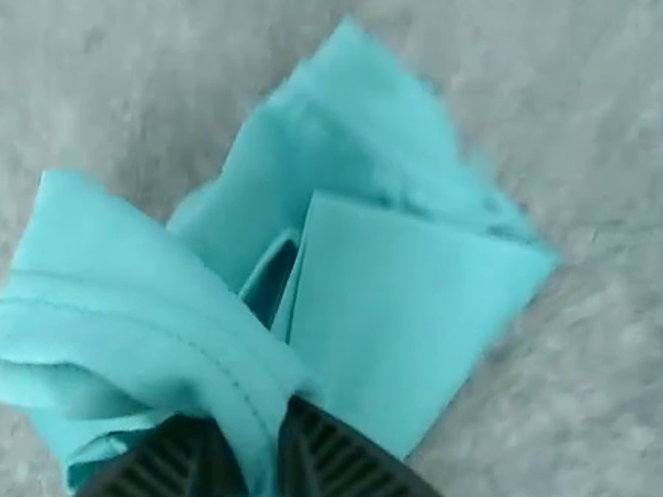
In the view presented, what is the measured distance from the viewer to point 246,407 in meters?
0.12

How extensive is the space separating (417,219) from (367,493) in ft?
0.42

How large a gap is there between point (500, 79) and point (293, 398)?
17.0 cm

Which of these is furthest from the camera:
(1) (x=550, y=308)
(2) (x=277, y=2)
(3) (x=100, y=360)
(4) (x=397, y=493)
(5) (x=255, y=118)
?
(2) (x=277, y=2)

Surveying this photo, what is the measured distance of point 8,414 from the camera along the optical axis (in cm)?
24.3

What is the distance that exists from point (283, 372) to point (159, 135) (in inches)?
6.16

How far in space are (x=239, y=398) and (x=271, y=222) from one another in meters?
0.10

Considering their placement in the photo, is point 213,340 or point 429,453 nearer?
point 213,340

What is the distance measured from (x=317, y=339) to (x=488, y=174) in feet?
0.29

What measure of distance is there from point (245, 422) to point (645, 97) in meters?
0.20

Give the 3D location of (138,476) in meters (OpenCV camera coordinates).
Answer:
(-0.030, 0.035, 0.102)

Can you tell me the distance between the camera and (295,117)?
0.22 meters

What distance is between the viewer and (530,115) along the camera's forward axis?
0.834 ft

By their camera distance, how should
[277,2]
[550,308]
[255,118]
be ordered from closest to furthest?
[255,118]
[550,308]
[277,2]

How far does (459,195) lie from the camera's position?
0.733 ft

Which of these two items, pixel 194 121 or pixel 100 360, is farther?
pixel 194 121

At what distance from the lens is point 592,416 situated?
0.23 metres

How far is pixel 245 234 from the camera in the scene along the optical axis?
8.55 inches

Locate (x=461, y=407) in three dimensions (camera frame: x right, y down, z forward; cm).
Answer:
(4.5, 5.5, 23.7)

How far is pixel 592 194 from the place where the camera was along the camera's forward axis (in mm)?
248

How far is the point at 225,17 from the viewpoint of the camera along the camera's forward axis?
267 millimetres

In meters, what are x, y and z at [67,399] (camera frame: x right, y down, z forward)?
(-0.050, 0.029, 0.126)

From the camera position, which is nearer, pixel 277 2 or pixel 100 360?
pixel 100 360
